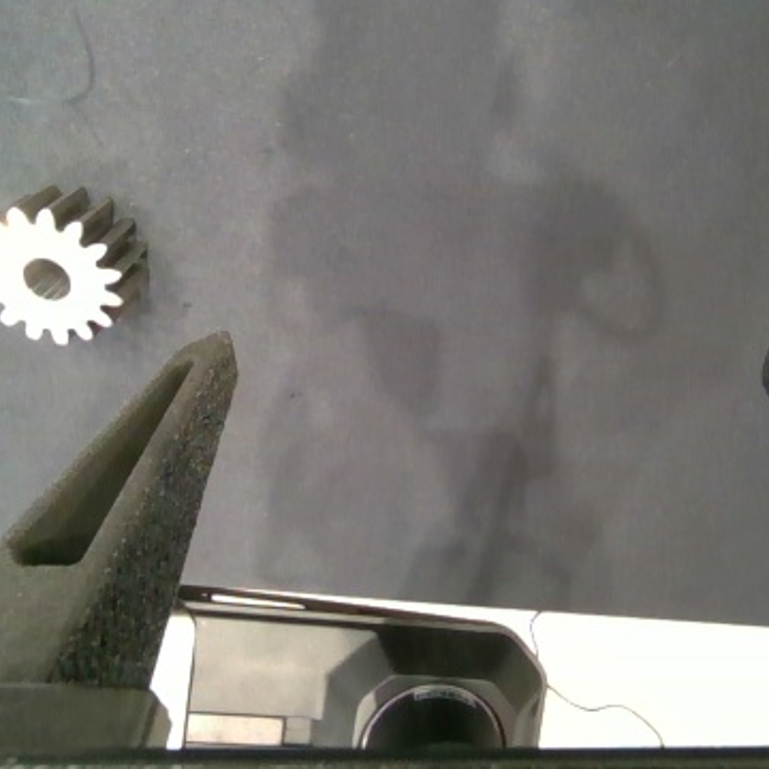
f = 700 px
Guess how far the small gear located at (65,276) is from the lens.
It's roughly 249 mm from the lens.

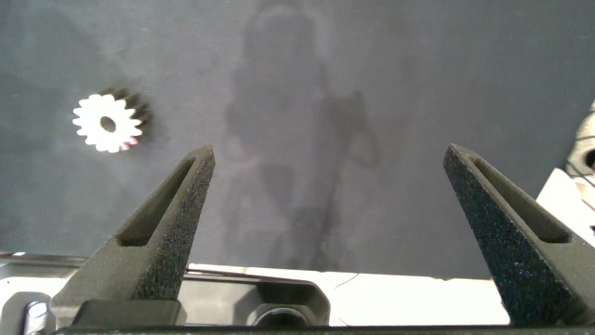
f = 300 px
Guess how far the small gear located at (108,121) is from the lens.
It's roughly 254 mm from the lens.

